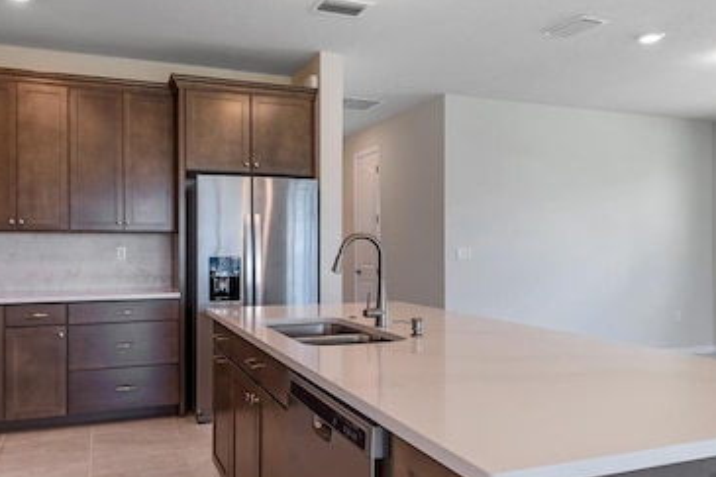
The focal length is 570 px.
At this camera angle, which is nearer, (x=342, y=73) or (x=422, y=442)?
(x=422, y=442)

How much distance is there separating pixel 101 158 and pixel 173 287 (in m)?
1.10

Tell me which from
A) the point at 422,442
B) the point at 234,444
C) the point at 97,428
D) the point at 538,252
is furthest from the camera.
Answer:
the point at 538,252

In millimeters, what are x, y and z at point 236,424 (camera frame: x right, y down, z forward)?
(-532, 805, 2435)

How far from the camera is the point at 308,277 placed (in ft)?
13.8

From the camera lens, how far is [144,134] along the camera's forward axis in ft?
13.3

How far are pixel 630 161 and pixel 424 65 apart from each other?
3174 millimetres

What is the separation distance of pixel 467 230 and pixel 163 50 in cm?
329

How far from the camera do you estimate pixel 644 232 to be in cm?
674

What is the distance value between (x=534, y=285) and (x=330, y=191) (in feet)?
9.18

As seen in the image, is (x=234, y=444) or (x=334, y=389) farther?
(x=234, y=444)

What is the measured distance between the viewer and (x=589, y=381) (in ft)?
4.95

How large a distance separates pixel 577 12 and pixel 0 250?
422cm

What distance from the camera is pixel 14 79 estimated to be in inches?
145

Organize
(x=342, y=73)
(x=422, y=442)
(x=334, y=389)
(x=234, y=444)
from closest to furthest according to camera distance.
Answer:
(x=422, y=442)
(x=334, y=389)
(x=234, y=444)
(x=342, y=73)

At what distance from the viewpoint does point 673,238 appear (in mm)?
6915

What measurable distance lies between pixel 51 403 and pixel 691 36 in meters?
4.99

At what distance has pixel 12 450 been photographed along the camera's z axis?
3.24 m

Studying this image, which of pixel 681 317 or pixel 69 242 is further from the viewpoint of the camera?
pixel 681 317

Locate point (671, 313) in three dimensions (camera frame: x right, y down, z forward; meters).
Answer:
(3.54, 0.85, 6.92)

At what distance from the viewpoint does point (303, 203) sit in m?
4.22

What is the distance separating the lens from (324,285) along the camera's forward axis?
443cm

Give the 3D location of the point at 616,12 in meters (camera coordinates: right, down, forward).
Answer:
(1.59, -1.40, 3.74)
